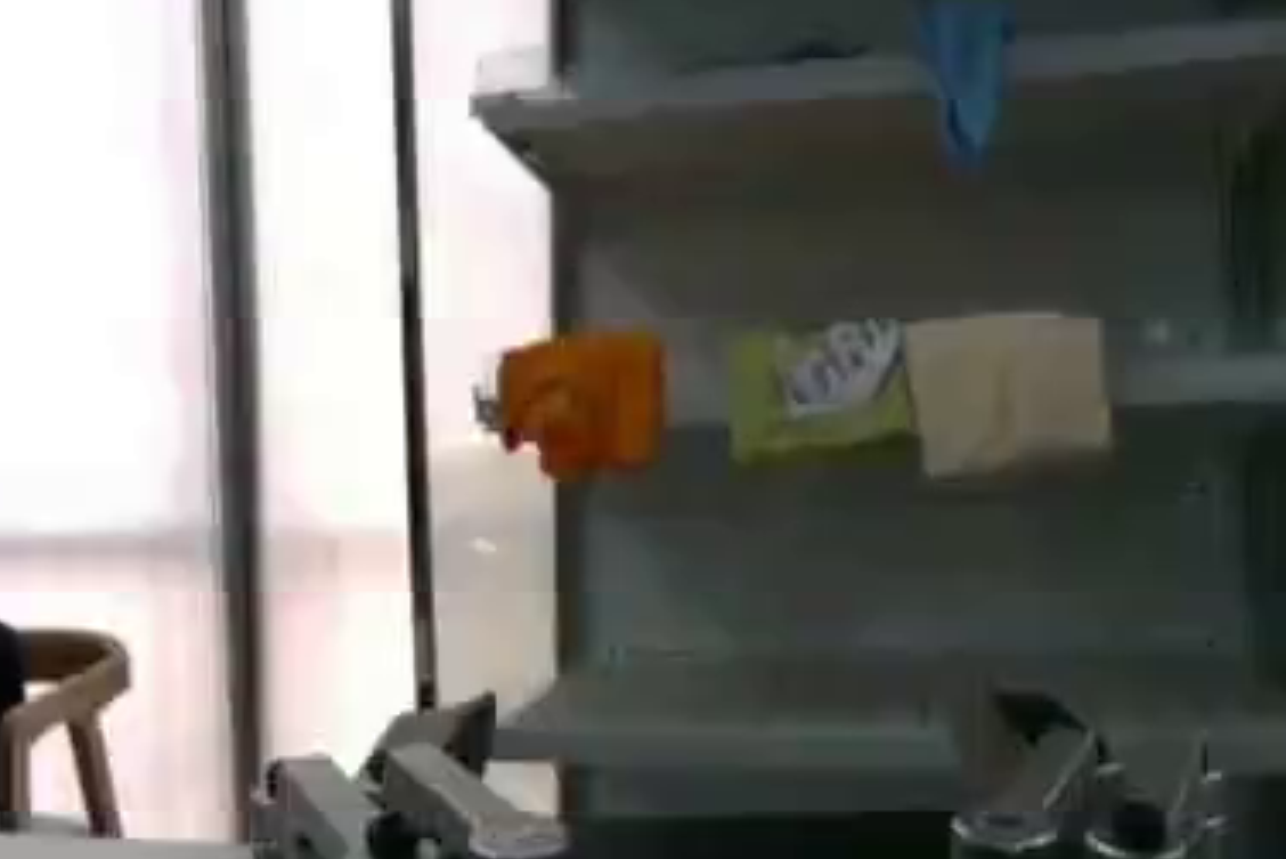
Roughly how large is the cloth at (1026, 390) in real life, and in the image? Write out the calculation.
Actual size ≈ 18.4 cm
Opposite edges: (914, 402), (1101, 383)
Apparent size = sqrt((1101 - 914)^2 + (402 - 383)^2) = 188 px
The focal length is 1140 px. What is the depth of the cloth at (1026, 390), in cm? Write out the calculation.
Depth = focal length * actual size / apparent size = 1140 * 18.4 / 188 = 111.6 cm
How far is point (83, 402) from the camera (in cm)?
208.9
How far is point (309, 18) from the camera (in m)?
1.95
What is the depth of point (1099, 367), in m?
1.12
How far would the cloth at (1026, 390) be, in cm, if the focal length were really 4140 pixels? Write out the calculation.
Depth = focal length * actual size / apparent size = 4140 * 18.4 / 188 = 405.2 cm
